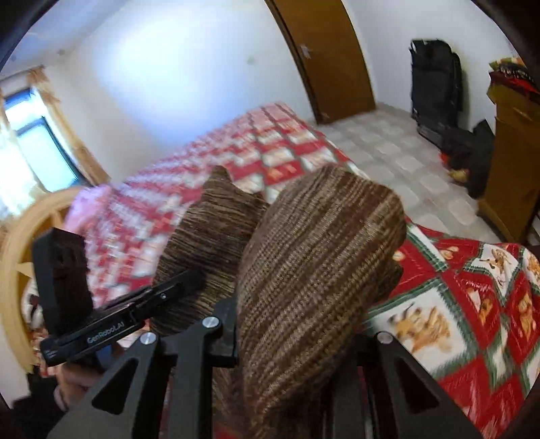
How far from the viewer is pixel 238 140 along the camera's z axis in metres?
0.78

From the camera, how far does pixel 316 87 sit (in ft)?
5.81

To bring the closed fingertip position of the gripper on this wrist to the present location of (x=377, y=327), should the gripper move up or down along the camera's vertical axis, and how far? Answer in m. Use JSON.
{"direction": "down", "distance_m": 0.051}

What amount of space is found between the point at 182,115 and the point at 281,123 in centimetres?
163.0

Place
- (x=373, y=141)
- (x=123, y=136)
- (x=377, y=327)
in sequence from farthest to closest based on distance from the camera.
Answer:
(x=123, y=136)
(x=373, y=141)
(x=377, y=327)

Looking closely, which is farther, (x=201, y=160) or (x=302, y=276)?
(x=201, y=160)

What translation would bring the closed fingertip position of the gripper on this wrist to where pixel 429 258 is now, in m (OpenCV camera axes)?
(0.182, -0.006, 0.044)

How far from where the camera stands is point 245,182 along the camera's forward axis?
507 mm

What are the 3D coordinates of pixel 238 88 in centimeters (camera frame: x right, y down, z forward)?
(-25.8, -146.4, 176.0)

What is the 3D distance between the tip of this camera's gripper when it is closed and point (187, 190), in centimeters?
58.4

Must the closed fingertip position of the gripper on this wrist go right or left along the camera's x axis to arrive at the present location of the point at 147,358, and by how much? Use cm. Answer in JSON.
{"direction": "left", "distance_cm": 4.3}

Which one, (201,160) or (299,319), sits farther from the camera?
(201,160)

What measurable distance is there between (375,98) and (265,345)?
2.79 meters

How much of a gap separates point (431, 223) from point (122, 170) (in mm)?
2931

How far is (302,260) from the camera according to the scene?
0.07 meters

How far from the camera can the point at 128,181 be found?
1333 millimetres

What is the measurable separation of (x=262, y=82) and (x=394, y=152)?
1459mm

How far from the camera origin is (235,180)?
0.54m

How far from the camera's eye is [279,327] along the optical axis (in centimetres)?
6.5

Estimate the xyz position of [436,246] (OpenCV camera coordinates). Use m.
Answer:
(0.203, 0.019, 0.179)

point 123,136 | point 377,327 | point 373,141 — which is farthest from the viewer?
point 123,136

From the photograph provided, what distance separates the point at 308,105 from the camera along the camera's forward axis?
6.436 ft

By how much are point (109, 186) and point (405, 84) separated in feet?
9.48

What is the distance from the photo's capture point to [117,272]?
18.88 inches

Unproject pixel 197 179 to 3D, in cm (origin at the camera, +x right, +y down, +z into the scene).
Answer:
(-22.2, -17.4, 66.5)

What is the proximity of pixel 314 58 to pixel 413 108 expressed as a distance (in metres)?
1.12

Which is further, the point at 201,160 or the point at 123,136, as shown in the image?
the point at 123,136
